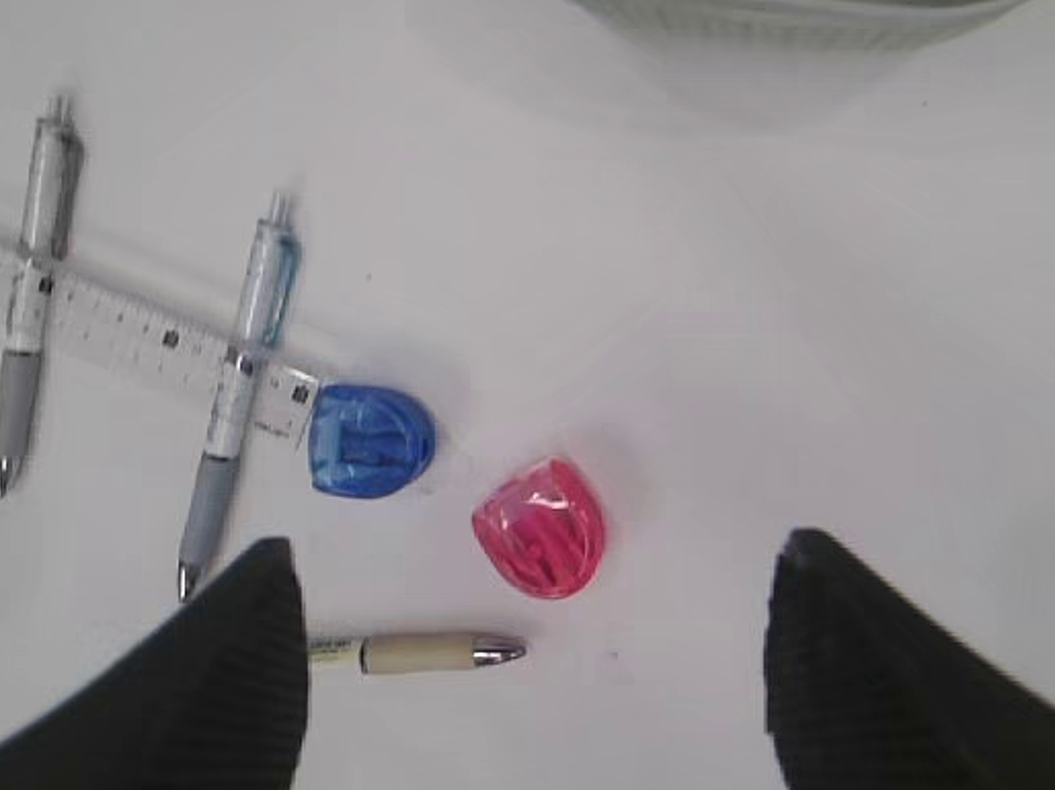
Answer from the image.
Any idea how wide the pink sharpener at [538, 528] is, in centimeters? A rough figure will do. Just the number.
4
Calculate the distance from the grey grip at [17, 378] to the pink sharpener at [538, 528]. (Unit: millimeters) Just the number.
196
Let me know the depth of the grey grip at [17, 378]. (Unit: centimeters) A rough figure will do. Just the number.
36
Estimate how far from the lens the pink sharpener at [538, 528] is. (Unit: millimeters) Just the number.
322
